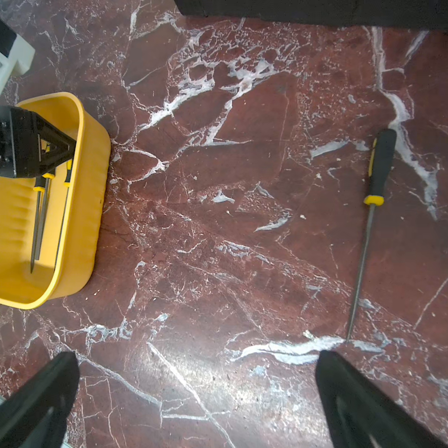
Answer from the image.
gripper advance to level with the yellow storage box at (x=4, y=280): 20.9 cm
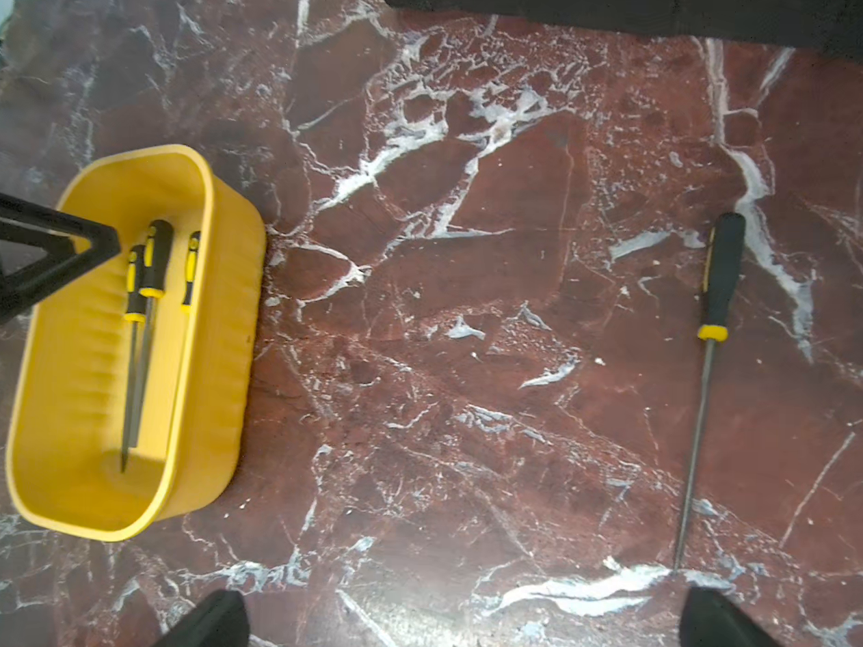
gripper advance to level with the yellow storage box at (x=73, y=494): 19.4 cm
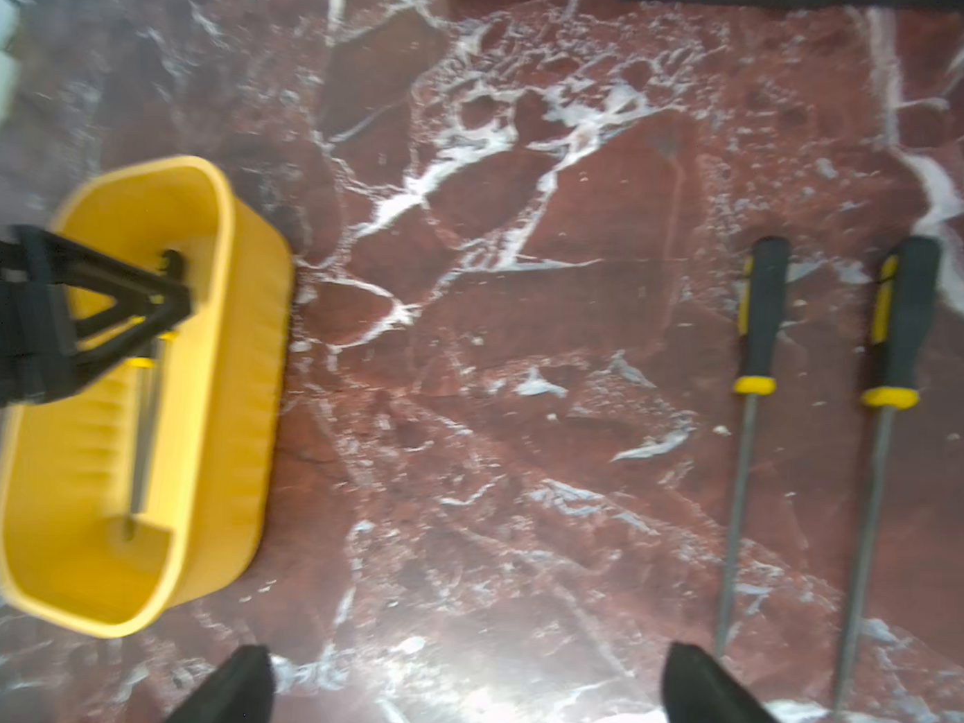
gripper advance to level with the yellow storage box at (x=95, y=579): 15.0 cm
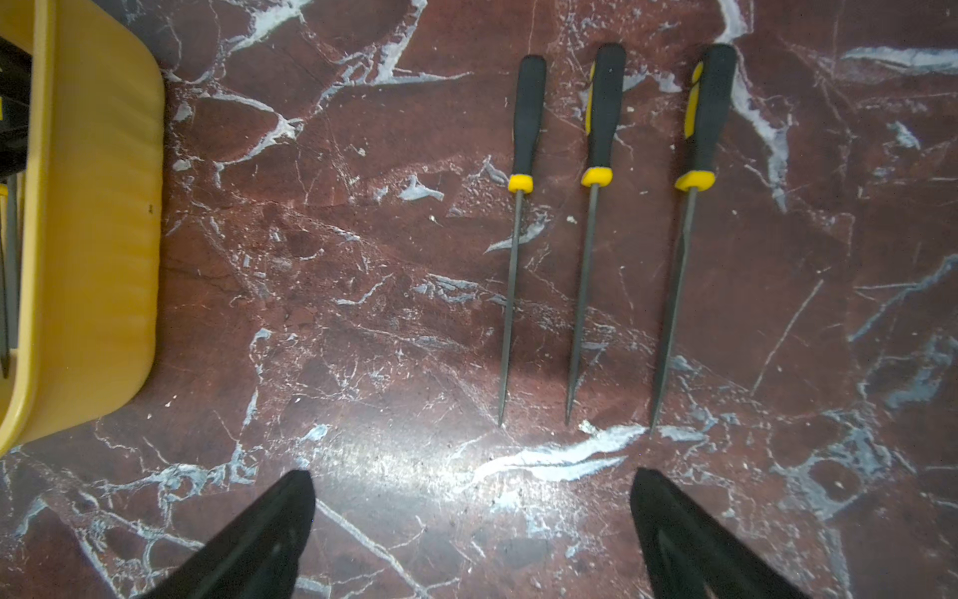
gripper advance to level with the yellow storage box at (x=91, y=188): 10.8 cm
